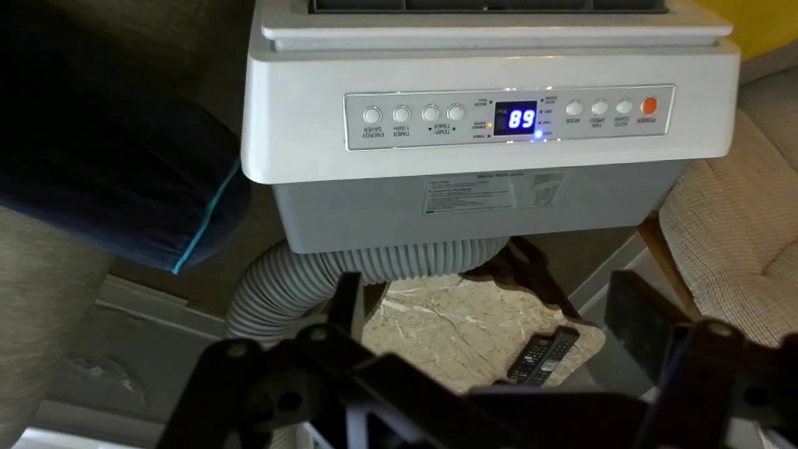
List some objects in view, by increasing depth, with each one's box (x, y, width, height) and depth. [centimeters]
dark blue pillow: [0, 0, 250, 273]; 36.7 cm
white portable air conditioner: [242, 0, 497, 253]; 39.6 cm
beige couch: [0, 0, 248, 449]; 58.8 cm
beige couch: [660, 45, 138, 300]; 73.1 cm
gray flexible exhaust hose: [226, 238, 282, 211]; 75.8 cm
black remote control: [507, 326, 73, 61]; 94.0 cm

